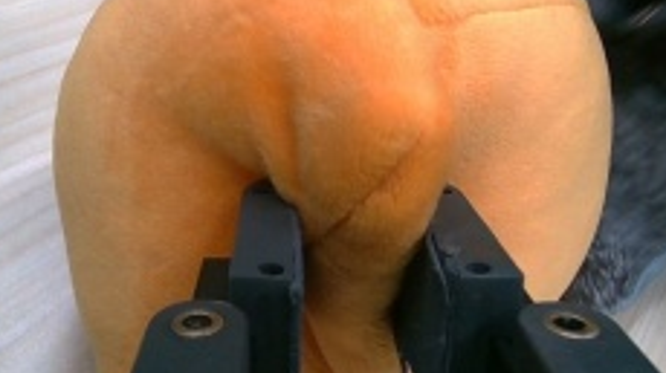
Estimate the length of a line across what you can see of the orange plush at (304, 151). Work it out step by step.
Actual size: about 9.7 cm
Opposite edges: (56, 151), (606, 151)
Apparent size = 606 - 56 = 550 px
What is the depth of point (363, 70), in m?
0.079
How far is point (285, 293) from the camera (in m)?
0.076
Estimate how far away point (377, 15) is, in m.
0.096
